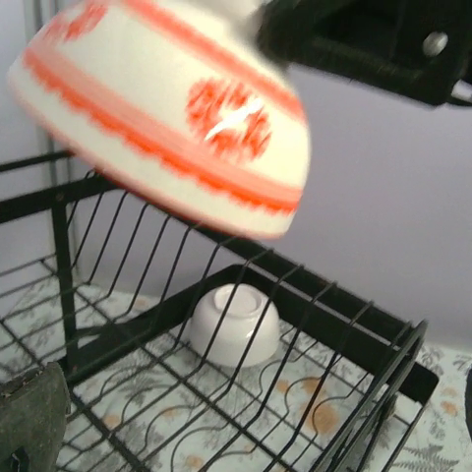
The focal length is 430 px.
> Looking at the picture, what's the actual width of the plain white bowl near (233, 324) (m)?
about 0.102 m
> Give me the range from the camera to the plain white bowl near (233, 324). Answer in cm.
about 46.8 cm
